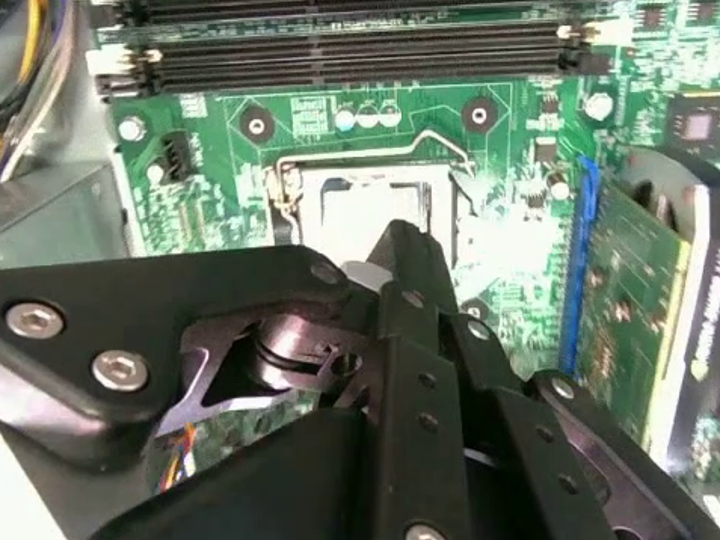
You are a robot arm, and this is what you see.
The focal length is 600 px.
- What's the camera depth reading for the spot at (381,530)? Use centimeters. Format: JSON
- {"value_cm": 6.1}
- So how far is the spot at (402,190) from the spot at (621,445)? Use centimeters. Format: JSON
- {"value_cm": 12.2}
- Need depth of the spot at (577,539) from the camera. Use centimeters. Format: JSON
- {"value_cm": 7.3}
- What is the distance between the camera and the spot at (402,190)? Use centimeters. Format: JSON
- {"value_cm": 20.9}
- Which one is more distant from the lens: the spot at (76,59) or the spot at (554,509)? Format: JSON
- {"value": "spot at (76,59)"}
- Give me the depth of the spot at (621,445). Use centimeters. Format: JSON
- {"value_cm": 10.8}
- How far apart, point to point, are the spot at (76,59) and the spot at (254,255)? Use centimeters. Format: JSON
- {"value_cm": 14.8}
